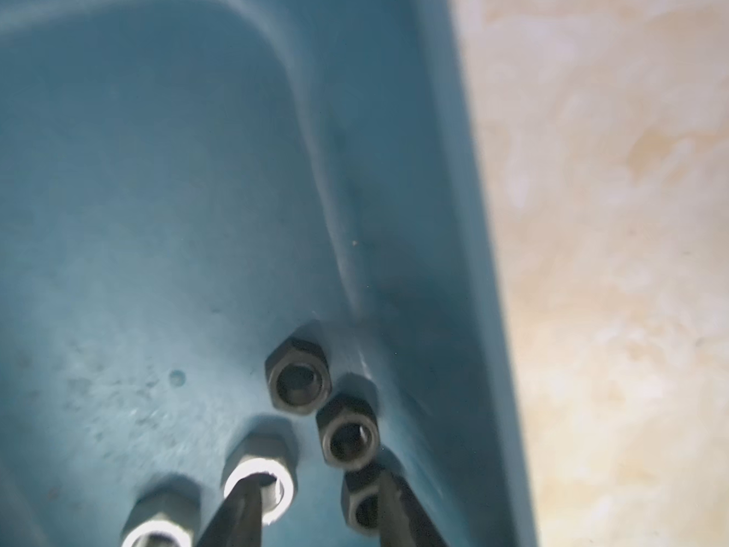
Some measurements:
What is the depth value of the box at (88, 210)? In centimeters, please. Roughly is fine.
Close to 10 centimeters.
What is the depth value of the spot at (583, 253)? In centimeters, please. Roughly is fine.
Close to 15 centimeters.
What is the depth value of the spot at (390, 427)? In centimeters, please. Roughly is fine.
Close to 14 centimeters.
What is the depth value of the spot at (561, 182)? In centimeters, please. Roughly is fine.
Close to 14 centimeters.
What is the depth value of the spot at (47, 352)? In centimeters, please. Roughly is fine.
Close to 11 centimeters.
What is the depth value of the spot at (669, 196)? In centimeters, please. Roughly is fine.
Close to 16 centimeters.
